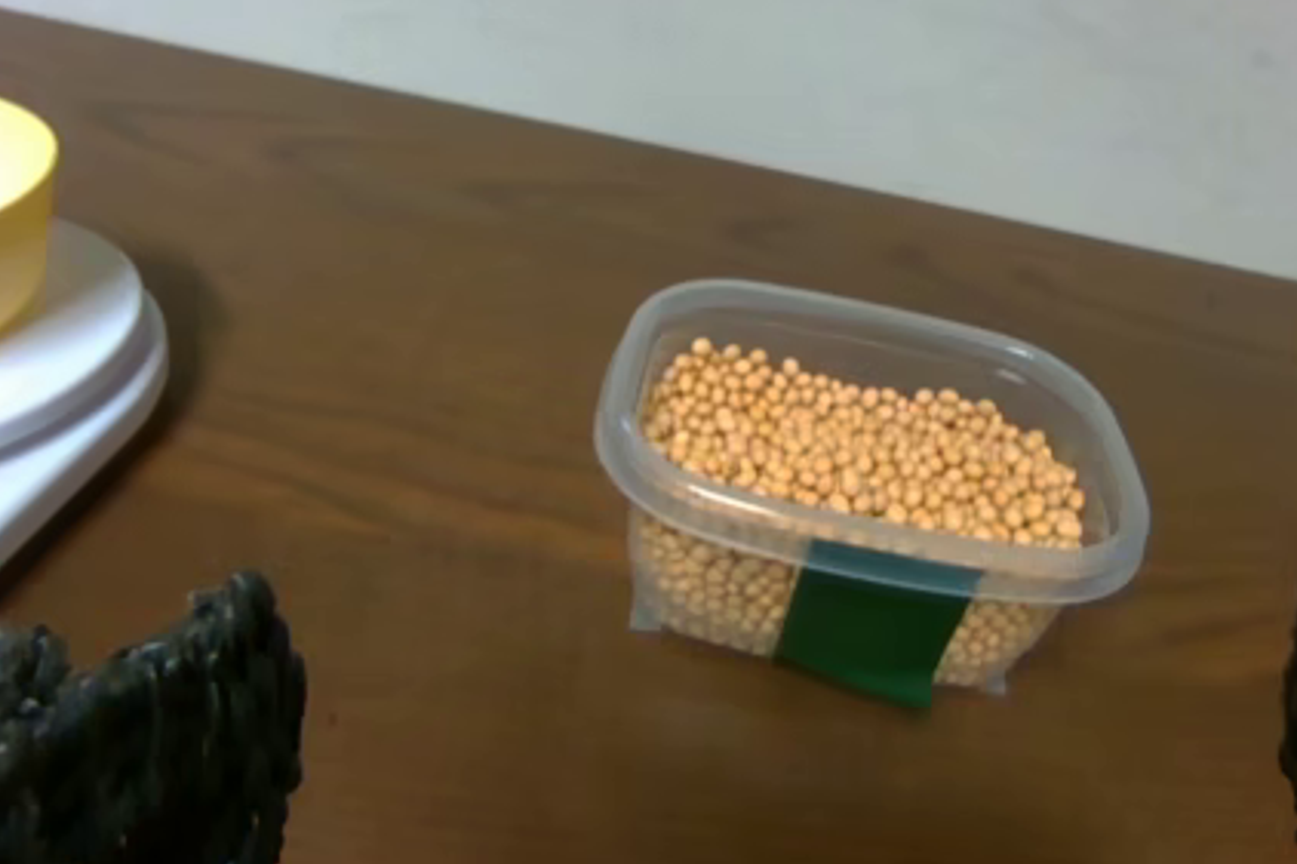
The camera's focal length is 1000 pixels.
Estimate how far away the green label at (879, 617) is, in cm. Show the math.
True size ≈ 4.6 cm
Endpoints: (798, 591), (949, 641)
Size in pixels = √((949 − 798)² + (641 − 591)²) = 159 px
Distance = focal length × true size / size in pixels = 1000 × 4.6 / 159 = 28.9 cm
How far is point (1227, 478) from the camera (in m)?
0.42
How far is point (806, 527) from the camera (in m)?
0.25
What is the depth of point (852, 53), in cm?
58.6
